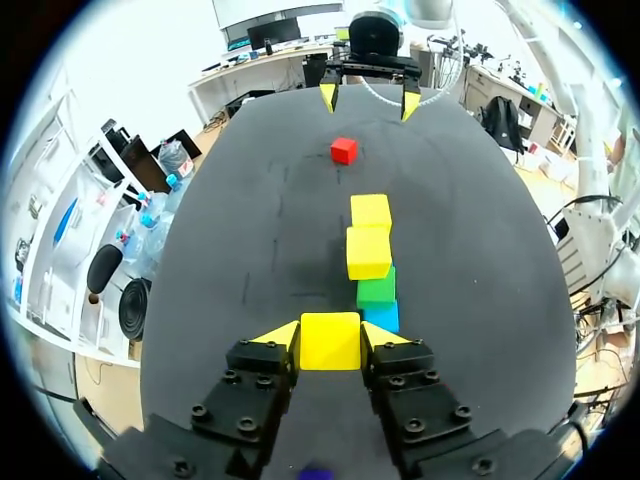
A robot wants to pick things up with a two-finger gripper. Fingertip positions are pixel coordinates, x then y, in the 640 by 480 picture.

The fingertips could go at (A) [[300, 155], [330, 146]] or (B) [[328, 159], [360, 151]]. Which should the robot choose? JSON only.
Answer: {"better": "B", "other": "misses"}

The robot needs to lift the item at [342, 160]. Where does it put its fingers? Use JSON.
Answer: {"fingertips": [[329, 151], [359, 159]]}

